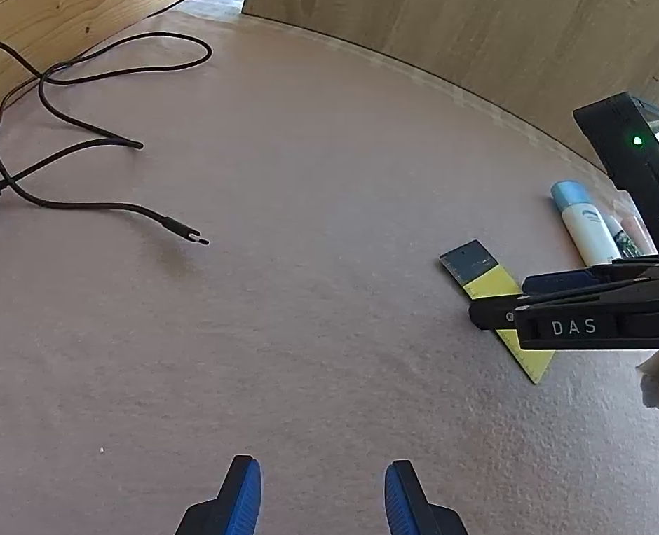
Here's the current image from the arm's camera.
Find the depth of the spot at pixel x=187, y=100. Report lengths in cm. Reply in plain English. I'd say 30.6cm.
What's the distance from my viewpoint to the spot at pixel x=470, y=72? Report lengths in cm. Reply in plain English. Roughly 44.8cm.
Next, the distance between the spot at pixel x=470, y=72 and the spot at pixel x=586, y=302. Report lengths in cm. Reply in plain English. Looks like 38.6cm.
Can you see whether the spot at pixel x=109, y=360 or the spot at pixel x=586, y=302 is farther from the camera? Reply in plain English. the spot at pixel x=109, y=360
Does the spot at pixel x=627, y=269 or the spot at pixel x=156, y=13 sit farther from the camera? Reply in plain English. The spot at pixel x=156, y=13, by depth.
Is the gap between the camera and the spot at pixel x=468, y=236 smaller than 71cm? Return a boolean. true
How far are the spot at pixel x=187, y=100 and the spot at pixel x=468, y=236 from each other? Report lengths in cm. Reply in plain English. About 23.2cm, straight-line.
